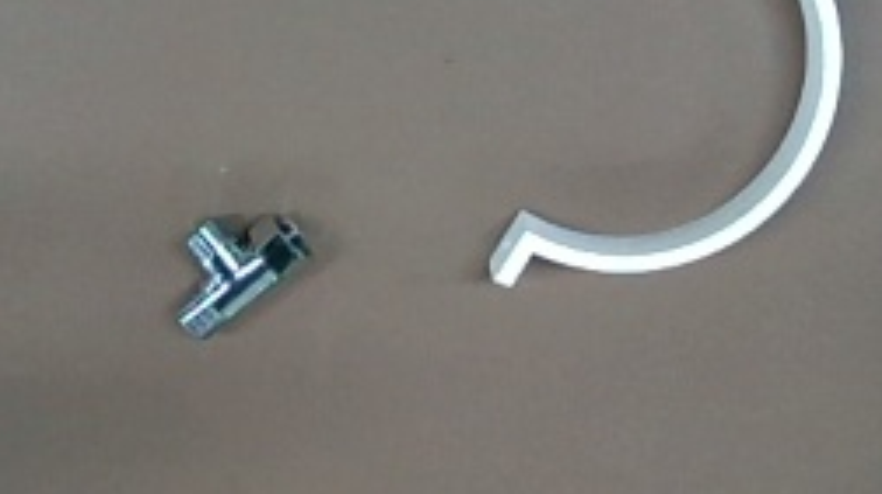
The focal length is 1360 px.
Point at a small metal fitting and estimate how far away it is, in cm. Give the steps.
Position in the image: (243, 261)
Endpoints: (198, 225), (257, 299)
Span in pixels = √((257 − 198)² + (299 − 225)²) = 95 px
Real span ≈ 3.7 cm
Depth = focal length × real span / span in pixels = 1360 × 3.7 / 95 = 53.0 cm
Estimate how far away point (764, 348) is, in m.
0.544
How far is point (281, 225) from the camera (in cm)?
53.8
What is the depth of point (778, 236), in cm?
53.7
